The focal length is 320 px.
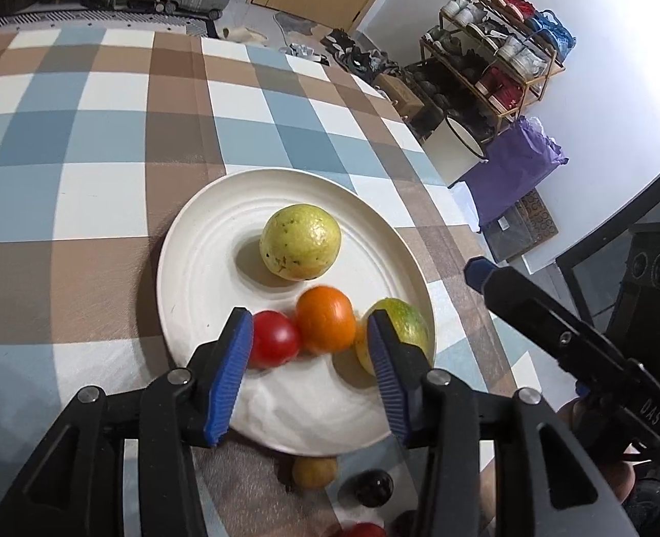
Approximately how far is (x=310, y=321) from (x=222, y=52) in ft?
1.28

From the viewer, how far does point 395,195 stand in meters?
0.38

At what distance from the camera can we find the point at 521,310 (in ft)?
0.49

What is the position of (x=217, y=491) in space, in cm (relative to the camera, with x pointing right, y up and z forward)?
(-6.4, -13.7, 14.6)

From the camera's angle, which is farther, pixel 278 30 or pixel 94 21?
pixel 278 30

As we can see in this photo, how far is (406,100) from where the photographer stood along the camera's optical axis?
4.823ft

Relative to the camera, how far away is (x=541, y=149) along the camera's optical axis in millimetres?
1130

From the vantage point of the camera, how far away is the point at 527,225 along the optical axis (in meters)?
1.43

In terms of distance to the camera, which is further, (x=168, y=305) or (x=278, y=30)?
(x=278, y=30)

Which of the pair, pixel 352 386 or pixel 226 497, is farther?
pixel 352 386

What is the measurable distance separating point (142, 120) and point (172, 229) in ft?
0.48

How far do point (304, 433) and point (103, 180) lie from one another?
233 mm

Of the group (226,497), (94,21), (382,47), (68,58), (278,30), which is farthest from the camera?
(382,47)

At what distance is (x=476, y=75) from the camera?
4.348ft

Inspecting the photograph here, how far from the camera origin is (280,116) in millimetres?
336

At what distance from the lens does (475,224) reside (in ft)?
4.80

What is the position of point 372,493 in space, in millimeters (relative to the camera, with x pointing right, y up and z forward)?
(31, -154, 173)

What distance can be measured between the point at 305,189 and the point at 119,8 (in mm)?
1844

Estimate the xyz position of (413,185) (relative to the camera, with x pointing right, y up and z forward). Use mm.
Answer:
(116, 112, 415)

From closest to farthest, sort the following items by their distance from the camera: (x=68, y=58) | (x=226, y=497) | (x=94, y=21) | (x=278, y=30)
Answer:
1. (x=226, y=497)
2. (x=68, y=58)
3. (x=94, y=21)
4. (x=278, y=30)

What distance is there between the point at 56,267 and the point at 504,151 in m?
1.60

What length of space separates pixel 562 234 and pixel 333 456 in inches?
69.06

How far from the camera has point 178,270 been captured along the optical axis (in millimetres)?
183
